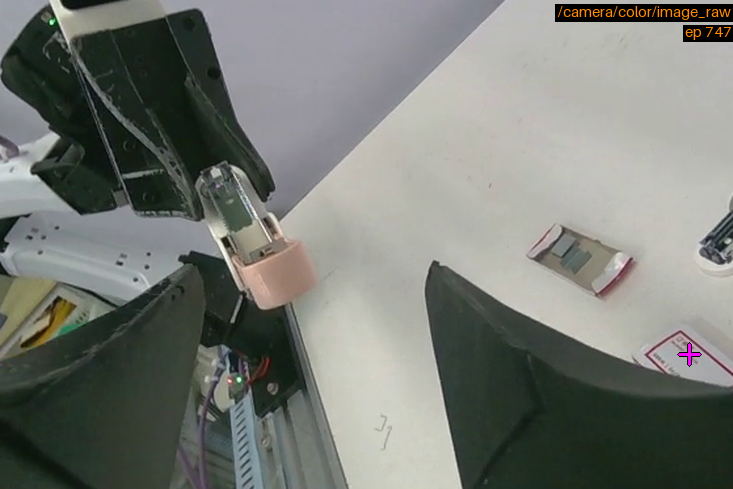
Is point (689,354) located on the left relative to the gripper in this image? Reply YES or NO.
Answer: NO
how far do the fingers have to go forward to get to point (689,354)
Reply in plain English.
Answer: Point (689,354): 4.6 cm.
